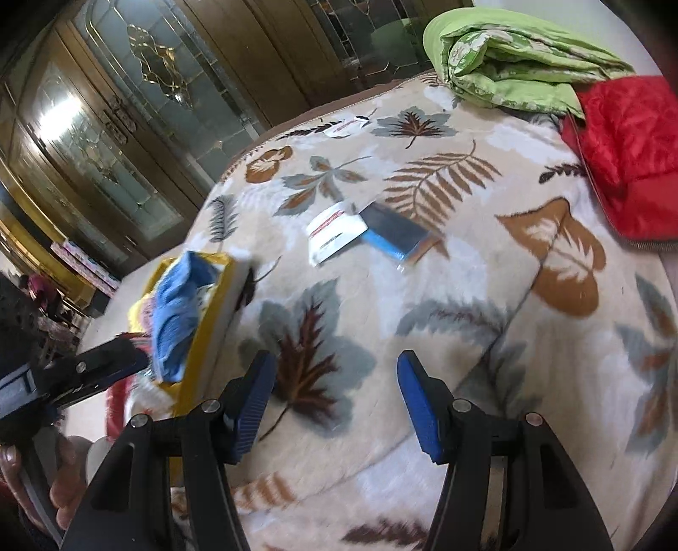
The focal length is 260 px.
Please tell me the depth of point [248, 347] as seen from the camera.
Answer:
Roughly 25.8 centimetres.
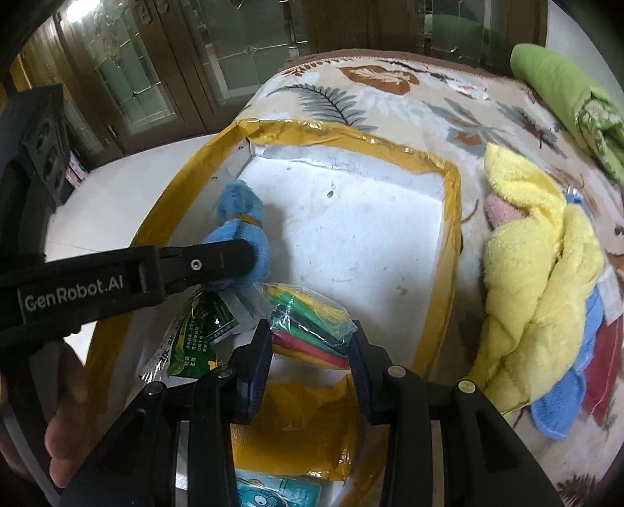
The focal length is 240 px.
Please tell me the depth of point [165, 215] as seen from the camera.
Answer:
Roughly 15.2 centimetres.
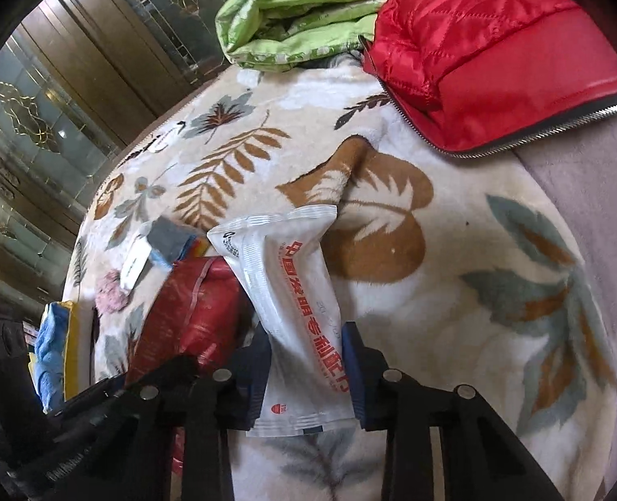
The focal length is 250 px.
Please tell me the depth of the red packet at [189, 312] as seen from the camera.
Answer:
Roughly 14.1 centimetres.
